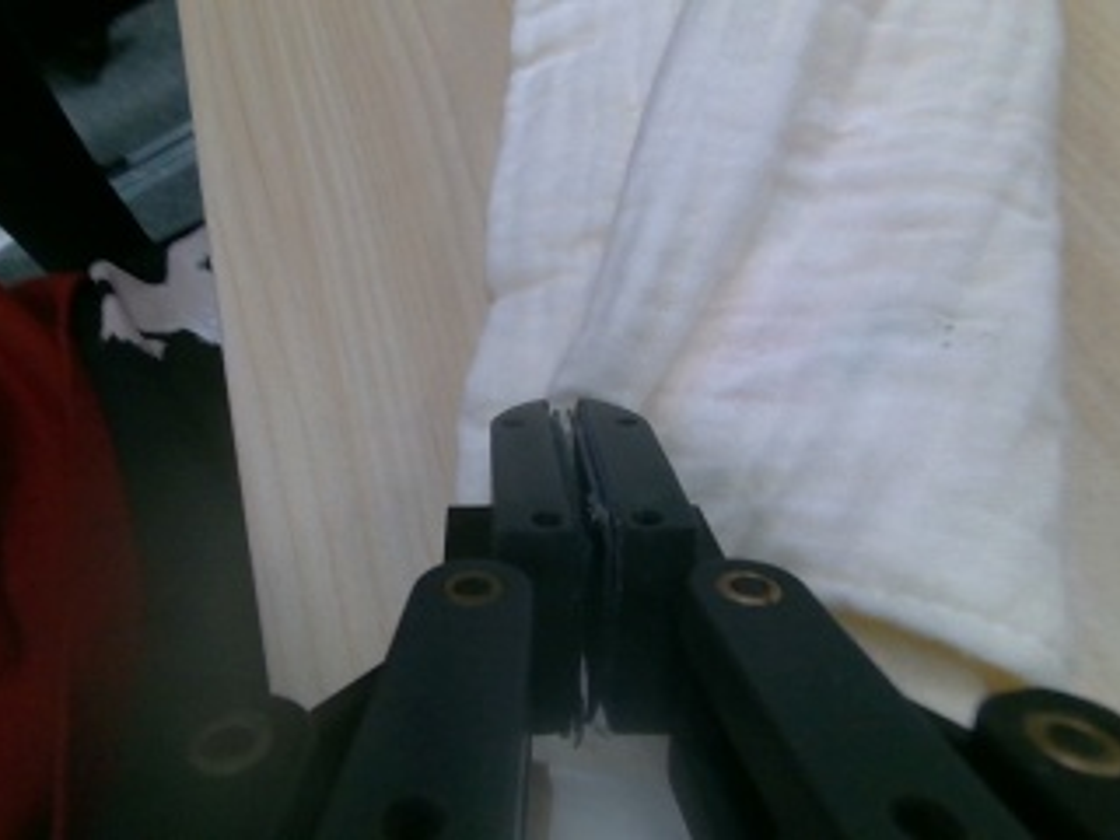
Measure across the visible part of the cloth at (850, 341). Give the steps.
True size ≈ 8.1 cm
Endpoints: (481, 341), (1062, 341)
Apparent size = 1062 − 481 = 581 px
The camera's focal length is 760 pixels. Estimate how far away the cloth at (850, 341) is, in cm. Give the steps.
Depth = focal length × true size ÷ apparent size = 760 × 8.1 ÷ 581 = 10.6 cm
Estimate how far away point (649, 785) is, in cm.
9.1
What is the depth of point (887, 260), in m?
0.11
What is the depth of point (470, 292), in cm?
13.9
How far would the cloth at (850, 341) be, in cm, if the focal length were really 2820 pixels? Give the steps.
Depth = focal length × true size ÷ apparent size = 2820 × 8.1 ÷ 581 = 39.3 cm
